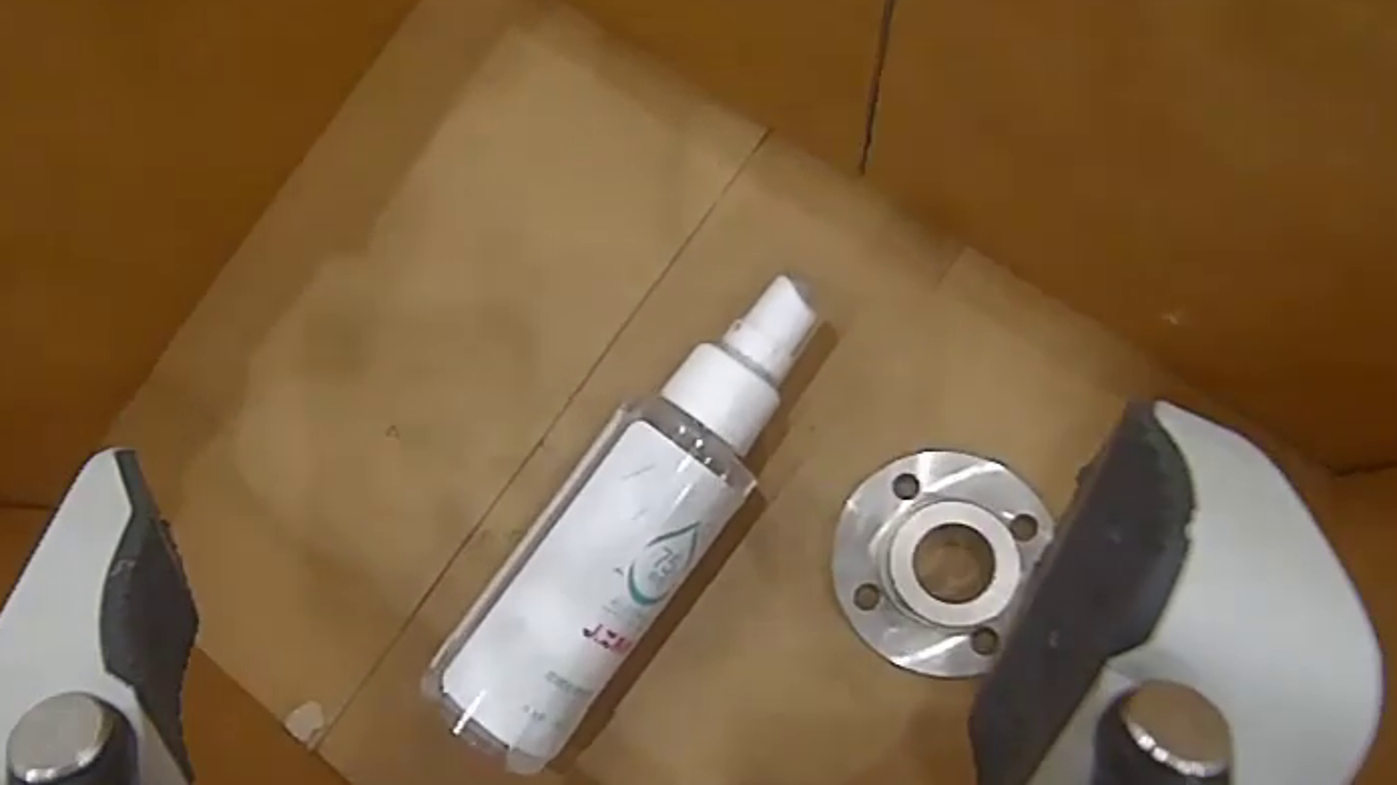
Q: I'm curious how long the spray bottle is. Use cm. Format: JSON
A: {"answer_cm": 13.6}
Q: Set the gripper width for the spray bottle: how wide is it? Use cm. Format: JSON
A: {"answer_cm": 4.0}
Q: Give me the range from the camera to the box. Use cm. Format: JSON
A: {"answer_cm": 14.5}
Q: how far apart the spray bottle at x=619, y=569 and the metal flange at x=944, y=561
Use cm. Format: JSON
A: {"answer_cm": 8.1}
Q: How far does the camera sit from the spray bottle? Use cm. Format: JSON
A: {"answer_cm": 23.0}
